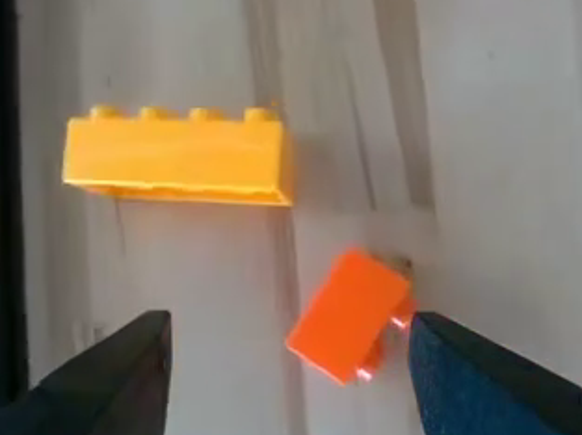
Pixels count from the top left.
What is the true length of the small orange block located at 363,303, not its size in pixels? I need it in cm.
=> 3.1
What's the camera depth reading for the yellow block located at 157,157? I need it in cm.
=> 17.1
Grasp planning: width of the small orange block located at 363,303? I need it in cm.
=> 1.9
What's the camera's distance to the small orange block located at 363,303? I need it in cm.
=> 15.4
